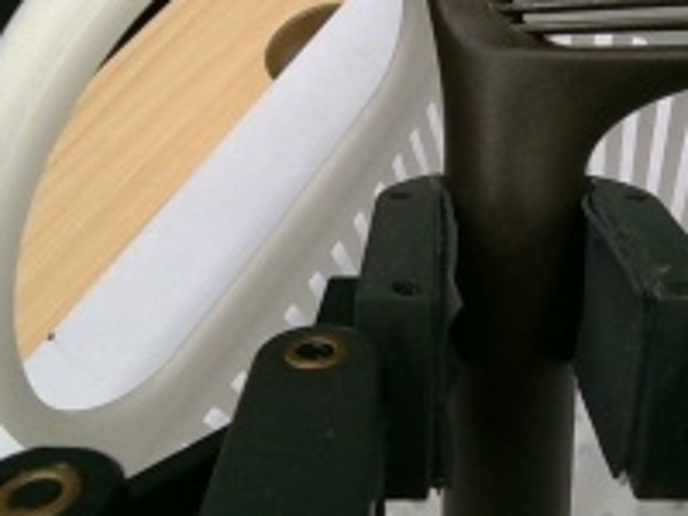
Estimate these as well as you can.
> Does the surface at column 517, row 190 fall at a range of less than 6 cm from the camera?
no
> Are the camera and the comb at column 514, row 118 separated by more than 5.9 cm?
yes
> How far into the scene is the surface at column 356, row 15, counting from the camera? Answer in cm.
27.8
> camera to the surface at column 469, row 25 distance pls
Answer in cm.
9.2
